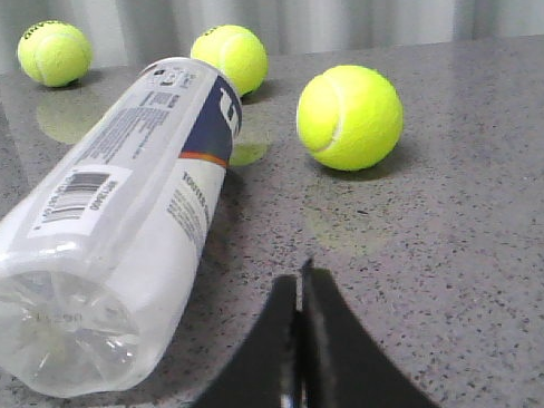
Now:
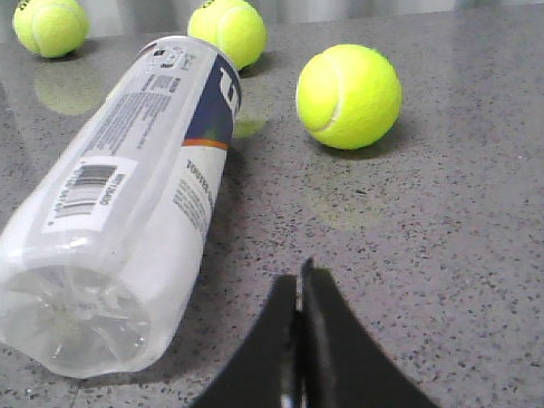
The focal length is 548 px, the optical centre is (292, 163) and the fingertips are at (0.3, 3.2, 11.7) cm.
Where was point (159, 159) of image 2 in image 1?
[154, 168]
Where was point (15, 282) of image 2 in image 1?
out of view
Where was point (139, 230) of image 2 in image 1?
[130, 236]
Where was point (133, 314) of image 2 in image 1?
[121, 327]
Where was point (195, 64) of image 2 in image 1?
[195, 82]
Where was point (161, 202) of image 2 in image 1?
[154, 210]
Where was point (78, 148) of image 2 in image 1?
[72, 158]
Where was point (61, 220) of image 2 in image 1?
[49, 224]
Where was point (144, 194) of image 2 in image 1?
[136, 201]
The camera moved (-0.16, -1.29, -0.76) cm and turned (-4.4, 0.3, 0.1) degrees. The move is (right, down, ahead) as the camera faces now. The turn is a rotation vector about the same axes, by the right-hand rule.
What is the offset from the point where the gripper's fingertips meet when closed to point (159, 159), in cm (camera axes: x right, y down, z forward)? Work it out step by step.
Match in image 1: (154, 168)
Lens distortion: small
With the camera's turn undone = (154, 168) rotated by (4.4, -0.3, -0.1) degrees = (151, 126)
Parallax in y = 126 - 159 = -33 px
Pixels from centre = 126 - 163 = -37 px
Depth = (focal length * move down - pixels from centre * move ahead) / parallax = (548 * (-1.29) - (-37) * (-0.76)) / (-33) = (-706.92 - 28.12) / (-33) = -735.04 / (-33) = 22.3 cm
Right of the camera = (x - centre x) * depth / focal length = (159 - 292) * 22.3 / 548 = -5.4 cm
Down from the camera = (y - centre y) * depth / focal length = (159 - 163) * 22.3 / 548 = -0.2 cm
Offset = (right, down, depth) - fingertips = (-5.4, -0.2, 22.3) - (0.3, 3.2, 11.7) = (-5.7, -3.4, 10.6) cm
If I closed now, would that point be between the fingertips? no
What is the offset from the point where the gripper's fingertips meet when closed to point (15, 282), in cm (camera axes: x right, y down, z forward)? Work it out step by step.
Match in image 1: out of view, so can't triangulate
Depth: about 18.6 cm
Right of the camera = (x - centre x) * depth / focal length = (15 - 292) * 18.6 / 548 = -9.4 cm
Down from the camera = (y - centre y) * depth / focal length = (282 - 163) * 18.6 / 548 = 4.0 cm
Offset = (right, down, depth) - fingertips = (-9.4, 4.0, 18.6) - (0.3, 3.2, 11.7) = (-9.7, 0.8, 6.9) cm
If I closed now, would that point be between the fingertips? no
